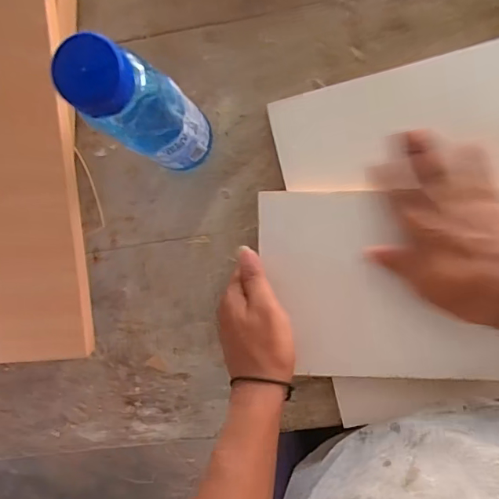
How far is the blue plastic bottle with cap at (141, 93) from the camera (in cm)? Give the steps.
Endpoints: (55, 50), (208, 155)
True span ≈ 13.8 cm
Span in pixels = √((208 - 55)² + (155 - 50)²) = 186 px
Focal length ≈ 470 px
Distance from the camera = focal length × true span / span in pixels = 470 × 13.8 / 186 = 34.9 cm
